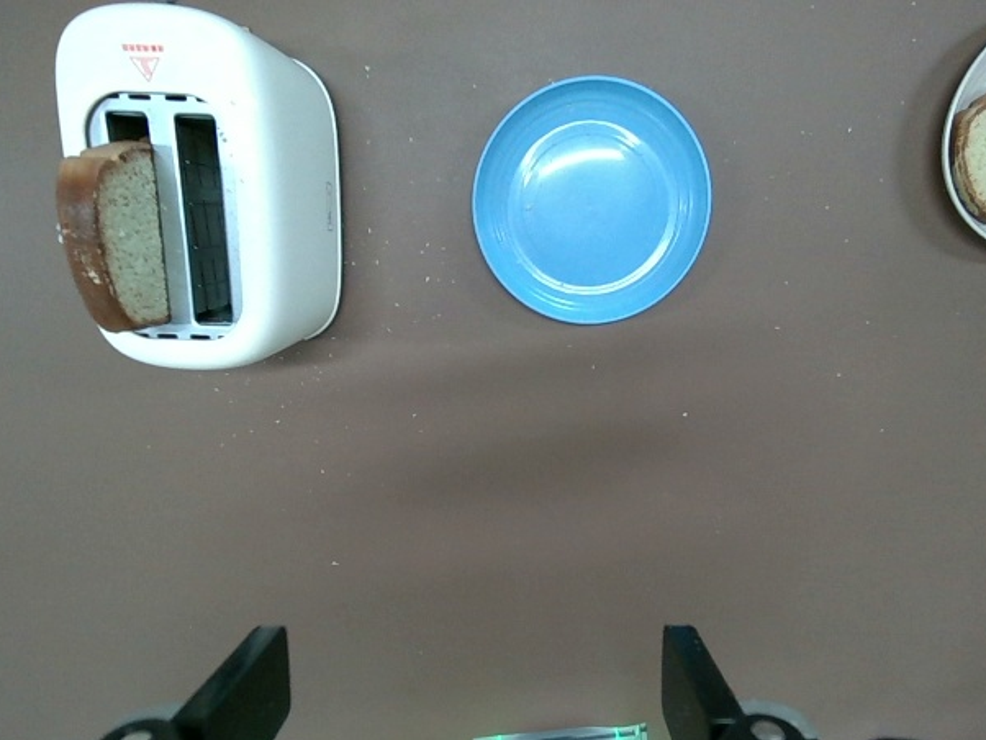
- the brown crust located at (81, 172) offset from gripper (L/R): 22.2 cm to the left.
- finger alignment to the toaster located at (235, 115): 16.1 cm to the left, 21.5 cm up.
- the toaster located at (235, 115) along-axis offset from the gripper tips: 23.6 cm.
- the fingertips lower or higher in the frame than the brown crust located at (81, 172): Lower.
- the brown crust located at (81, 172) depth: 33.4 cm.
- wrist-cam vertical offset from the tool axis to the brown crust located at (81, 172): 16.7 cm up.
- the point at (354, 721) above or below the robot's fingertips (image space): Below.
